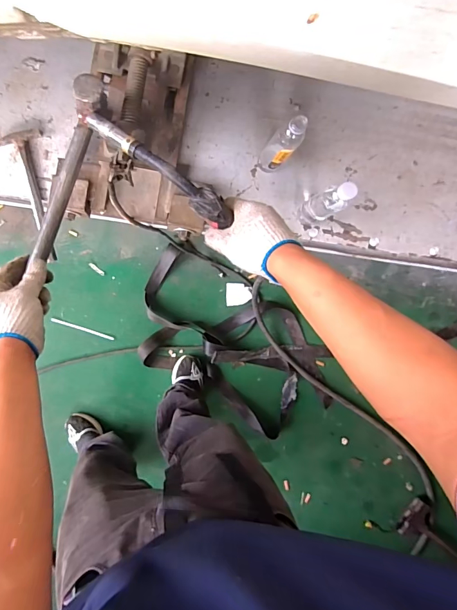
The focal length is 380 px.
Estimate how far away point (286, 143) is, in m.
0.77
